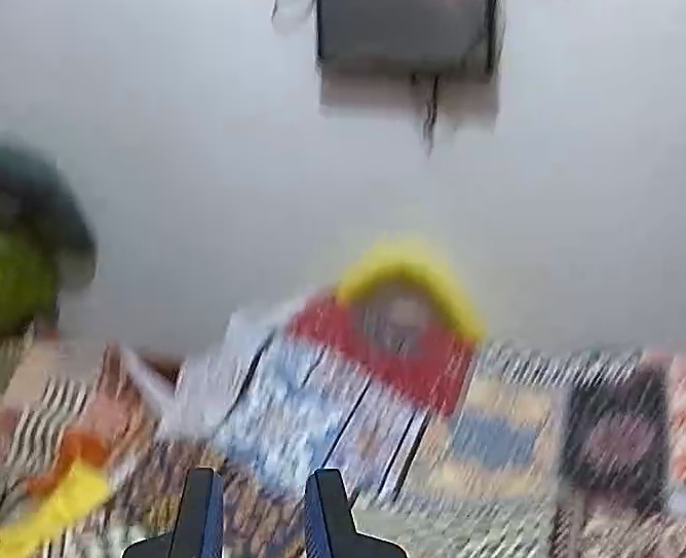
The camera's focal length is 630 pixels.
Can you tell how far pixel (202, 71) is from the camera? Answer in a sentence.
The z-distance from the camera to pixel (202, 71) is 152.2 cm.

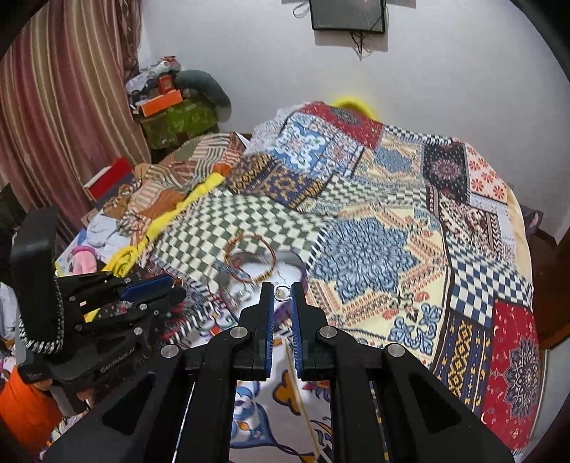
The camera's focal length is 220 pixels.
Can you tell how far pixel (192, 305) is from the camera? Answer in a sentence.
The z-distance from the camera to pixel (192, 305) is 25.0 cm.

